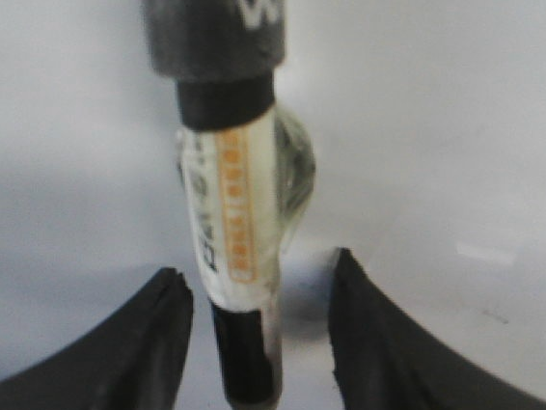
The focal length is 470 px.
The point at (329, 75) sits 96 mm from the camera.
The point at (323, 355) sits 145 mm from the camera.
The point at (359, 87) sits 97 mm from the camera.
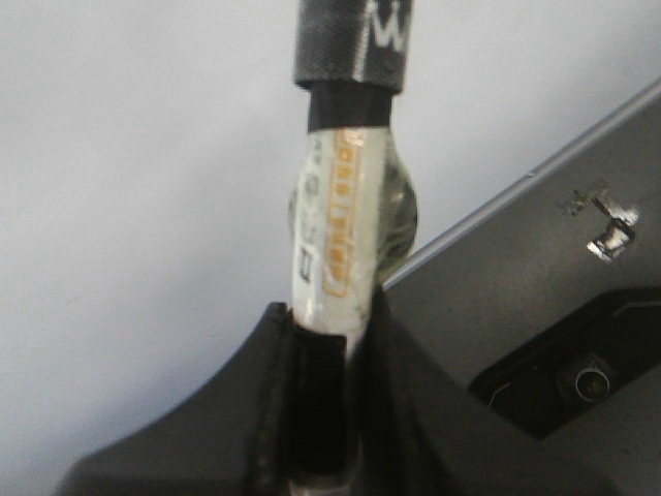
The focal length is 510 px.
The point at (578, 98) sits 329 mm from the camera.
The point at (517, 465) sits 63 mm from the camera.
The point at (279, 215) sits 291 mm from the camera.
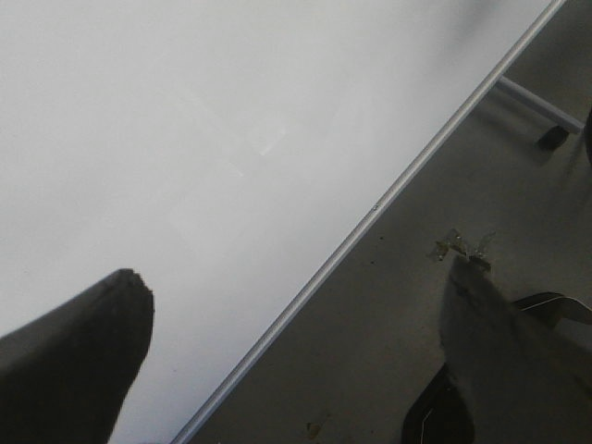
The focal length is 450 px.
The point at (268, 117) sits 364 mm from the camera.
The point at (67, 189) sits 294 mm from the camera.
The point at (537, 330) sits 80 mm from the camera.
